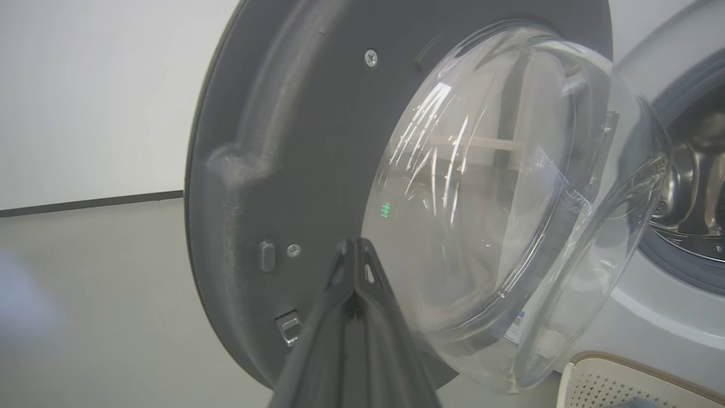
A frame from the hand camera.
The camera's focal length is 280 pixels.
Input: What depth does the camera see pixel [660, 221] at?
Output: 35.7 cm
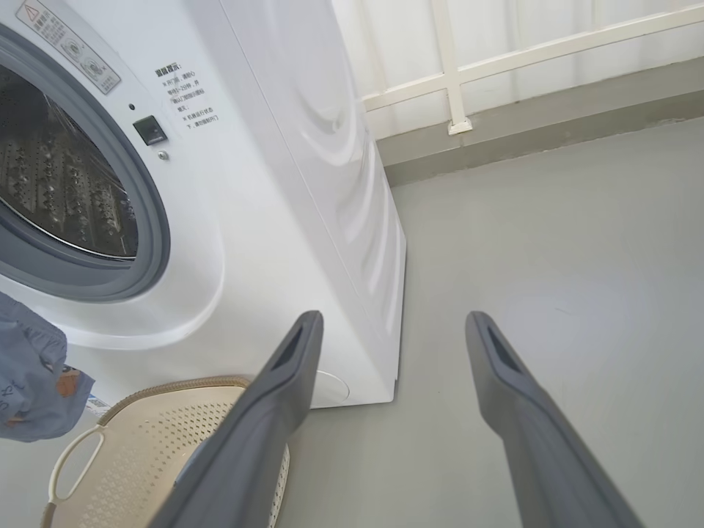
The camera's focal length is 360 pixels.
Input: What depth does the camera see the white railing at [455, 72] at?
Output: 93.6 cm
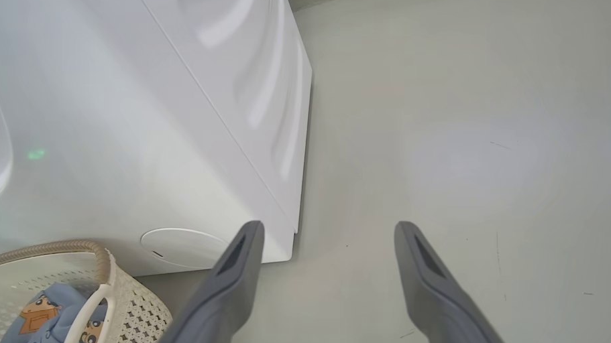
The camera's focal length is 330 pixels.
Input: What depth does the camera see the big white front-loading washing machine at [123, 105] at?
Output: 21.5 cm
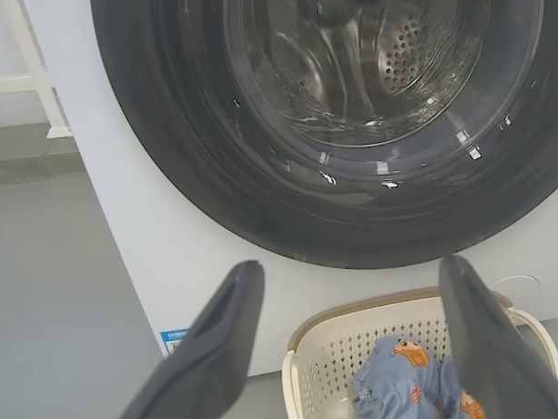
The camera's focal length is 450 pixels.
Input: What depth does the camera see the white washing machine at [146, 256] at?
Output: 49.4 cm
